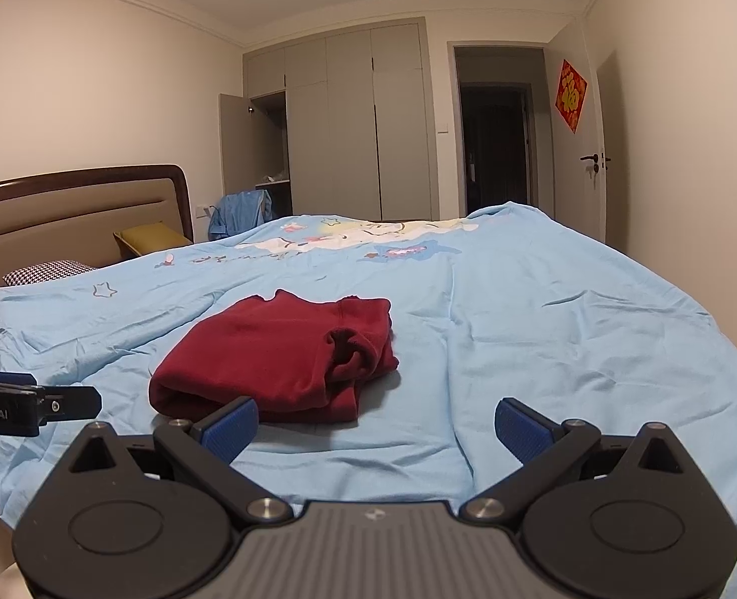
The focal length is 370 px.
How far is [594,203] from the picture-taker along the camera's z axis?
198.2cm

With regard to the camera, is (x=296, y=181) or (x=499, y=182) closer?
(x=296, y=181)

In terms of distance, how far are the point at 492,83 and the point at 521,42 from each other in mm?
1113

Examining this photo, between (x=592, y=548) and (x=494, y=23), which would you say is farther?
(x=494, y=23)

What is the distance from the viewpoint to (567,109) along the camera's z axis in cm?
216.4

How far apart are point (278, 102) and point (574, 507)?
3808mm

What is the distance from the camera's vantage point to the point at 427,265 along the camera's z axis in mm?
812

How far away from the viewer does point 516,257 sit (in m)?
0.793

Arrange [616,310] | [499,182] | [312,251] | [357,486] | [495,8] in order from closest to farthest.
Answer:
[357,486]
[616,310]
[312,251]
[495,8]
[499,182]

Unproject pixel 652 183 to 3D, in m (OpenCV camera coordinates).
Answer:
(1.748, -0.739, 1.720)

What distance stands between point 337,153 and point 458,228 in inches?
80.71

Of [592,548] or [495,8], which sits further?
[495,8]

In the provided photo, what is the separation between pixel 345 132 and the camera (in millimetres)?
2957

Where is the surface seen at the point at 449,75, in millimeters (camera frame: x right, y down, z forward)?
(651, -1850, 2613)

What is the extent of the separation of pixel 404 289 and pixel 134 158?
2378mm

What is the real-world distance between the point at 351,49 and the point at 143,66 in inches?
69.00

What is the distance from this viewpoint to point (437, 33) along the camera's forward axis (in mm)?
2513

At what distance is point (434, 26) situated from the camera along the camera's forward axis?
2.497 m

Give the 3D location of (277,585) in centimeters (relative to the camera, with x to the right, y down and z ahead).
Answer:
(-1.3, 4.1, 4.1)

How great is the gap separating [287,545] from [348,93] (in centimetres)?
334.2

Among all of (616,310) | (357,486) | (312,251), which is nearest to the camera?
(357,486)

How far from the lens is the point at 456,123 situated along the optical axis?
272.5 cm

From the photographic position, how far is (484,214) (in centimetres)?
169.9
